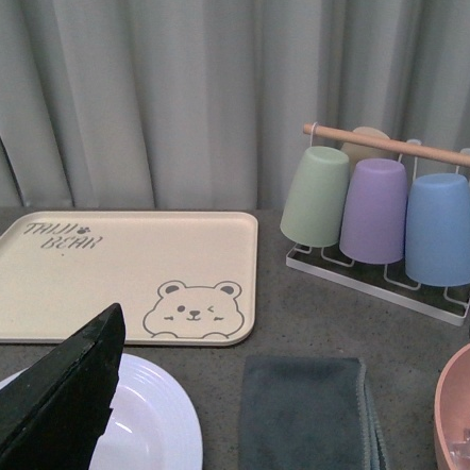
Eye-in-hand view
When the grey cloth at column 302, row 412 and the cup rack at column 379, row 287 are compared, the object closer to the robot's fingertips is the grey cloth.
The way the plate at column 153, row 422 must go, vertically in the frame, to land at the cup rack at column 379, row 287 is up.
If the grey cloth at column 302, row 412 were picked up and set down at the plate at column 153, row 422, it would have traveled across the image to the left.
